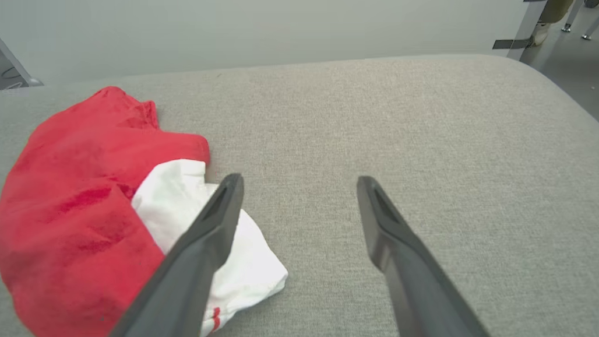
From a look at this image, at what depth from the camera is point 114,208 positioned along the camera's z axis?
6.65 inches

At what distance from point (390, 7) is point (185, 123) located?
452mm

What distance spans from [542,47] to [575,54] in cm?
13.1

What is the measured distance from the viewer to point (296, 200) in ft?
0.80

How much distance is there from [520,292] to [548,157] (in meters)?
0.15

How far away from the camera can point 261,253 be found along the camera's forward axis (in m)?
0.19

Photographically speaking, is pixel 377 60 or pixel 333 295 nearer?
pixel 333 295

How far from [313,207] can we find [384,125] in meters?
0.13

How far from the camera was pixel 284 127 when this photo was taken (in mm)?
307

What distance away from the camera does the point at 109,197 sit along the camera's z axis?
177 mm

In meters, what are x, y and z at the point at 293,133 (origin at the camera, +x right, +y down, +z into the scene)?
(-0.006, -0.037, 0.301)

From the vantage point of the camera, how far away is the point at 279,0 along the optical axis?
0.53m

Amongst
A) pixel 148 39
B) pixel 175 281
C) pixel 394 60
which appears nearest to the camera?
pixel 175 281

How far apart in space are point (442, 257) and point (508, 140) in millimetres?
159

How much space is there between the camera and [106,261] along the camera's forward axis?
15.7cm

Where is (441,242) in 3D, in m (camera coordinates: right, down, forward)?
(0.104, 0.054, 0.214)

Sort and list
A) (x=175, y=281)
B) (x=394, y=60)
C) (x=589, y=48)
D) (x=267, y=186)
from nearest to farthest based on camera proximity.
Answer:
(x=175, y=281)
(x=267, y=186)
(x=394, y=60)
(x=589, y=48)

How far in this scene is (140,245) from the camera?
0.16m

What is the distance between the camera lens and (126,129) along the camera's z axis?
0.825 ft

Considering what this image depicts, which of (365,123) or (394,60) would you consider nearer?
(365,123)

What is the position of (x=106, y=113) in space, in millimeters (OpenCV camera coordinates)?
(-229, -64, 324)

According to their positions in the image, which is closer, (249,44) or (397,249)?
(397,249)

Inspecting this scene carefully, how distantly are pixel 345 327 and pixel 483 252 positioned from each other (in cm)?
11.3
